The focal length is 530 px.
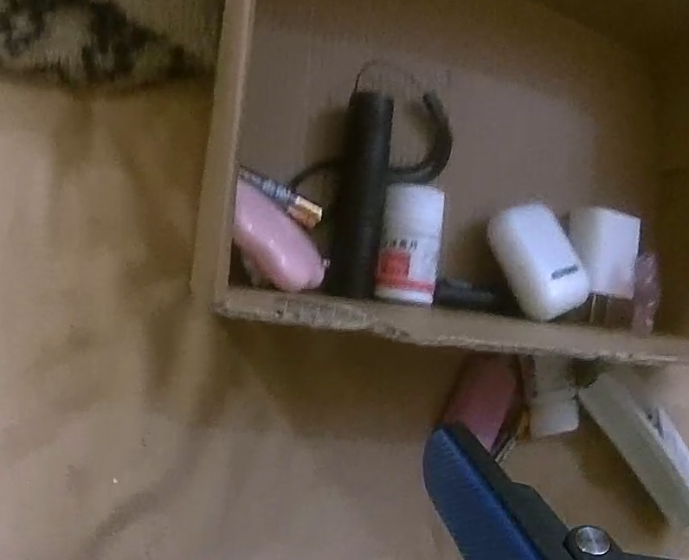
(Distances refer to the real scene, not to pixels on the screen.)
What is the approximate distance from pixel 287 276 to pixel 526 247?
0.362ft

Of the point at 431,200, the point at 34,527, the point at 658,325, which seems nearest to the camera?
the point at 34,527

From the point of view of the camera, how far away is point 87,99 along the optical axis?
0.21m

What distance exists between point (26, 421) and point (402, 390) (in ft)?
0.49

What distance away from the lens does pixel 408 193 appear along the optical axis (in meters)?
0.22

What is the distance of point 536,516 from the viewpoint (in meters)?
0.08

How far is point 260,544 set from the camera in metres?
0.18

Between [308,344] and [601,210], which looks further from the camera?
[601,210]

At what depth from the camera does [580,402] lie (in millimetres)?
234

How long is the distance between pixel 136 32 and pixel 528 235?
7.62 inches

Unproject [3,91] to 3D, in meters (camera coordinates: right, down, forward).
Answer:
(-0.155, -0.091, 0.202)

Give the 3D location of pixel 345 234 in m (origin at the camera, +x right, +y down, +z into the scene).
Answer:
(0.001, -0.018, 0.217)

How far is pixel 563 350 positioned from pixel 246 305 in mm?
96

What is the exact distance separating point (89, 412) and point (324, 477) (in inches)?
3.61

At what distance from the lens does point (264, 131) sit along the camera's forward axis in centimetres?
22.1

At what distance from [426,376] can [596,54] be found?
22.0 cm

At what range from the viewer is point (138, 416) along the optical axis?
0.18 m

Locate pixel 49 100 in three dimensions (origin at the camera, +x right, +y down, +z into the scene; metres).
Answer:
(-0.132, -0.084, 0.208)

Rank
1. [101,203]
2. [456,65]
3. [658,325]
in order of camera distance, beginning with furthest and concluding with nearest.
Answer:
[658,325], [456,65], [101,203]

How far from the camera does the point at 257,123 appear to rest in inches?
8.68

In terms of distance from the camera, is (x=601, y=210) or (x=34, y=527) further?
(x=601, y=210)

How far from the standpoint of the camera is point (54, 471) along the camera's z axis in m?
0.16

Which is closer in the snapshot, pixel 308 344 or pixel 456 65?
pixel 308 344
